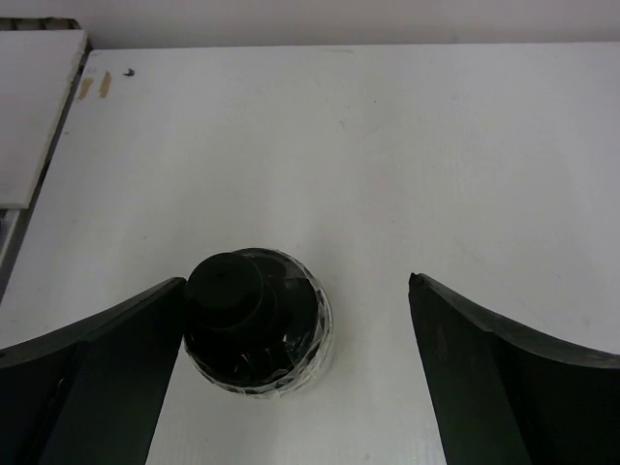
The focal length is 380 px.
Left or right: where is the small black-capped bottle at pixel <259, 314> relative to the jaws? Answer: It's left for the small black-capped bottle at pixel <259, 314>.
